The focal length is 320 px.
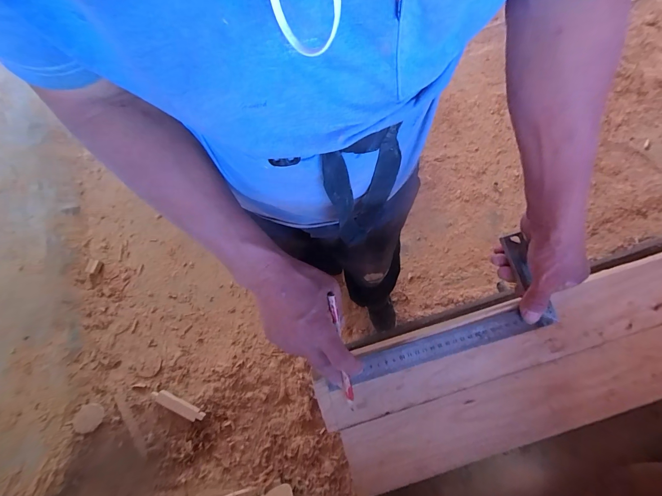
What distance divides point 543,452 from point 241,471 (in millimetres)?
1037

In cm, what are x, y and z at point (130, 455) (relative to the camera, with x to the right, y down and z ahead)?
(-70.0, 72.9, 111.6)

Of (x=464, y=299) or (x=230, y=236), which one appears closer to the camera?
(x=230, y=236)

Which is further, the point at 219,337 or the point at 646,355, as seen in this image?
the point at 219,337

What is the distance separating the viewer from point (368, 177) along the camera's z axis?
344 millimetres

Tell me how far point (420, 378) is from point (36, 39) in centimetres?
46.5

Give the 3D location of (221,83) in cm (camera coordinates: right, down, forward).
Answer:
(-7.5, -11.4, 22.0)

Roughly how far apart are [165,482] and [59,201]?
3.782 ft

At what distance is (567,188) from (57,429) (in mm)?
1535

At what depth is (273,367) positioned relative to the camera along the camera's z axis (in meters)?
1.20

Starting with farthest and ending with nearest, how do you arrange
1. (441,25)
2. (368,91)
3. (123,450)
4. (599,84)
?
(123,450), (599,84), (368,91), (441,25)

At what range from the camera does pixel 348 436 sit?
0.38 meters

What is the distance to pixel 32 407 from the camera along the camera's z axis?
1.10m

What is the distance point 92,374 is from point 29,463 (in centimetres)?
29.9

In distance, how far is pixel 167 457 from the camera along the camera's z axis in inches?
44.27

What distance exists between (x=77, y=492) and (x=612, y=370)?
1.49 metres

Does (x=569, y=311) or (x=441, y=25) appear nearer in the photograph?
(x=441, y=25)

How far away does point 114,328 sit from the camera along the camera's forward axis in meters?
1.22

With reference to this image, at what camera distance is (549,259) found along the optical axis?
13.82 inches

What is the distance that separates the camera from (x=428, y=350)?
1.318 feet

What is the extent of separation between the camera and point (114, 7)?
0.17 meters

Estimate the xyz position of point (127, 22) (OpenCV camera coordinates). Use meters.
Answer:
(-0.111, -0.124, 0.175)

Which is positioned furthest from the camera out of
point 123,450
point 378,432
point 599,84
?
point 123,450
